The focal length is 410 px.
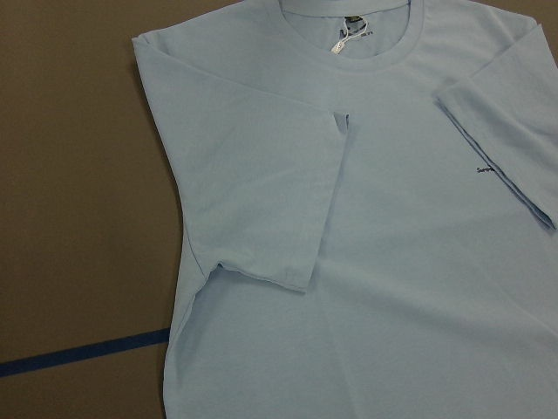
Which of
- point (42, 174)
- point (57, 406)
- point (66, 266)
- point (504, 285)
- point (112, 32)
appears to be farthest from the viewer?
point (112, 32)

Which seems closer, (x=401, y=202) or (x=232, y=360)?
(x=232, y=360)

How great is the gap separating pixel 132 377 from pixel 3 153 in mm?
219

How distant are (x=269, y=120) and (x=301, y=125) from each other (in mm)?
31

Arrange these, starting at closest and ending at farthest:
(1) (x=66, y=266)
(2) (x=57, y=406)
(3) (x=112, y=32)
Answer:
1. (2) (x=57, y=406)
2. (1) (x=66, y=266)
3. (3) (x=112, y=32)

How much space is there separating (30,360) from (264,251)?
0.194 meters

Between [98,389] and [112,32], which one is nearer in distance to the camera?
[98,389]

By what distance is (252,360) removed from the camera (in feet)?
1.055

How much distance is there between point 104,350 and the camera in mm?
308

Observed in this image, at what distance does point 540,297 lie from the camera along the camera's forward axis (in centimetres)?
37.6

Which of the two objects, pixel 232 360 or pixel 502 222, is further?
pixel 502 222

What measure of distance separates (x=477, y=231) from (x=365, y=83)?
18.9 cm

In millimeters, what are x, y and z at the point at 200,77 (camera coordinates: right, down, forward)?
(-79, -133, 402)

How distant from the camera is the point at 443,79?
44.9 cm

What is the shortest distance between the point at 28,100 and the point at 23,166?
65 millimetres

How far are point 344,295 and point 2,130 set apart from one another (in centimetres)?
33.1

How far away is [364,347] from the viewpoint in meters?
0.338

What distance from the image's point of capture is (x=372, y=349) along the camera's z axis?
1.109 ft

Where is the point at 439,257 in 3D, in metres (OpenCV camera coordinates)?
(0.148, 0.042, 0.374)

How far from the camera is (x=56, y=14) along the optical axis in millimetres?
399

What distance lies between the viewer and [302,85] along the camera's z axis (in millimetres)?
417

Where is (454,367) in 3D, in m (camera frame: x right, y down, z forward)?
(0.148, 0.132, 0.343)

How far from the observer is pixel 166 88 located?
0.391 metres
